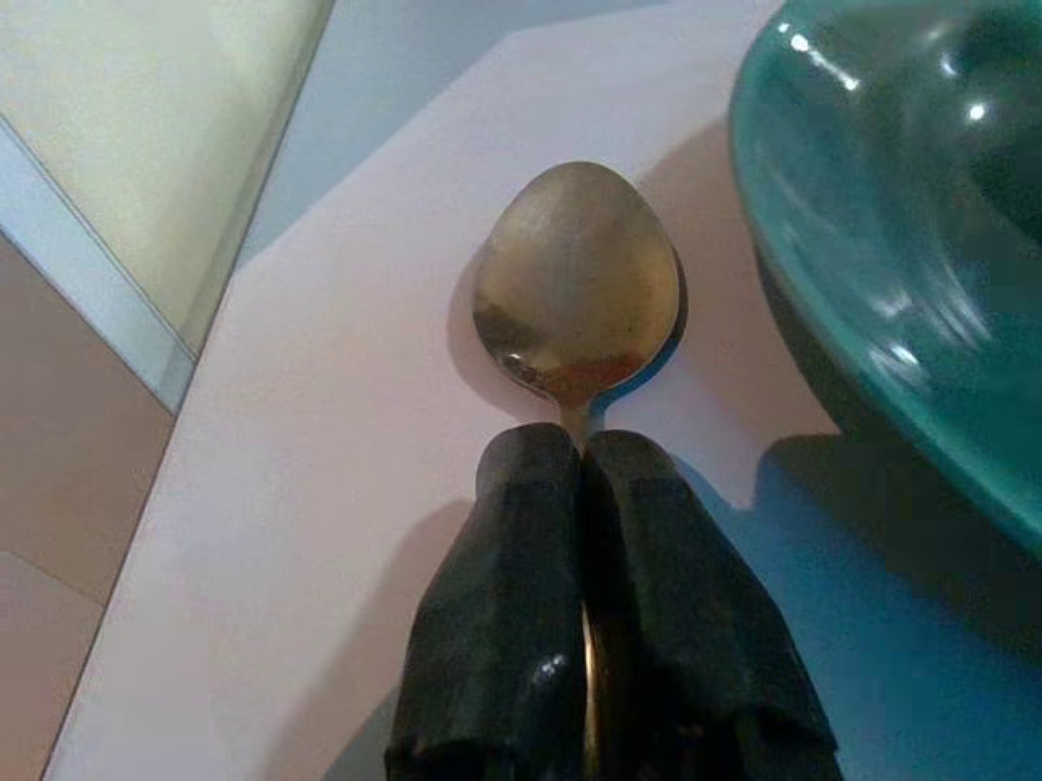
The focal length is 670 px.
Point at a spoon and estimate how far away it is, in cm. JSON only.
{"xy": [577, 283], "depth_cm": 12.7}
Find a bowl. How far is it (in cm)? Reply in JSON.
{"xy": [888, 114], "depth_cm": 12.8}
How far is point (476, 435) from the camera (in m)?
0.117
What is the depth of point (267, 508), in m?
0.115
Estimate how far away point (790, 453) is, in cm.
10.5
